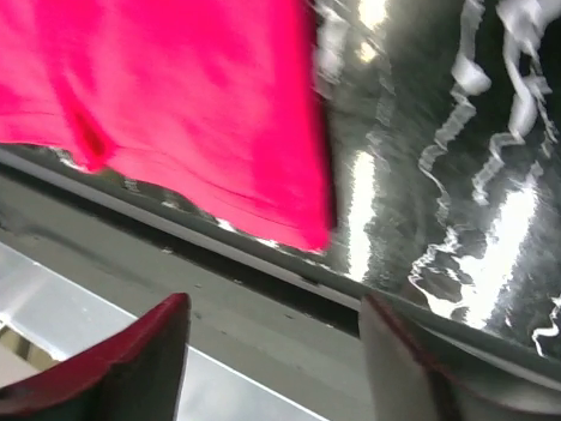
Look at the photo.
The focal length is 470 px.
- the spot at pixel (114, 190) depth (from camera): 269 mm
- the spot at pixel (297, 204)-the spot at pixel (34, 397) closer to camera: the spot at pixel (34, 397)
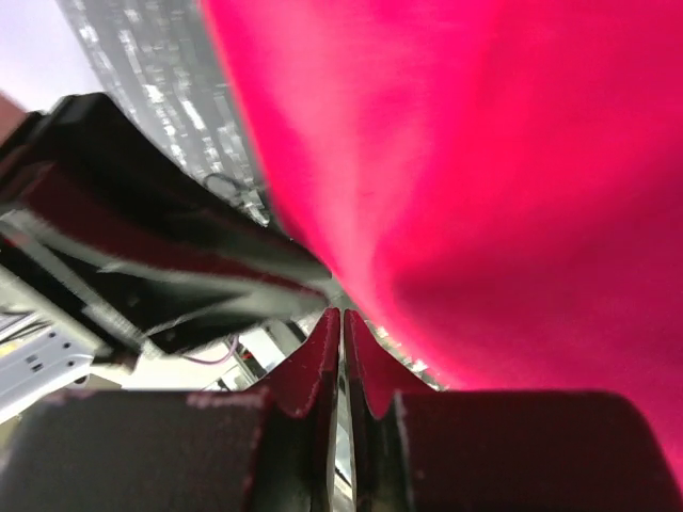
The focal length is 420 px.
- the spot at pixel (210, 156) depth (from camera): 305 mm
- the spot at pixel (233, 300)-the spot at pixel (242, 124) closer to camera: the spot at pixel (233, 300)
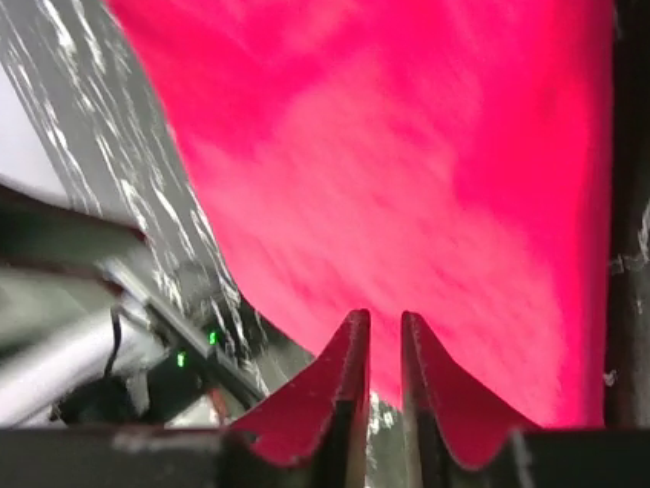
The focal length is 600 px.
- the spot at pixel (462, 410) depth (from camera): 82 mm
- the spot at pixel (62, 252)-the spot at pixel (408, 39) closer to camera: the spot at pixel (408, 39)
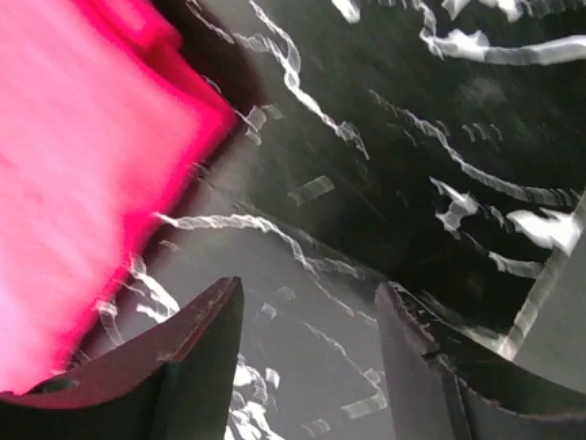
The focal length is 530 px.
- the spot at pixel (65, 335) depth (from camera): 217 mm
